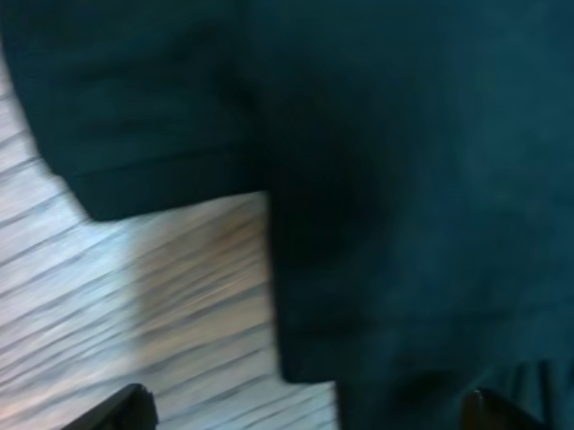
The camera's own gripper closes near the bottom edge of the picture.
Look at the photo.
To bring the tool in line with the black cloth seen at (500, 137), nudge it right.
Projected onto the approach axis, the distance from the fingertips to the black cloth seen at (500, 137) comes to 0.06 meters.
Looking through the wrist camera, the vertical separation between the gripper's forward line and the black cloth seen at (500, 137) is 0.04 meters up.
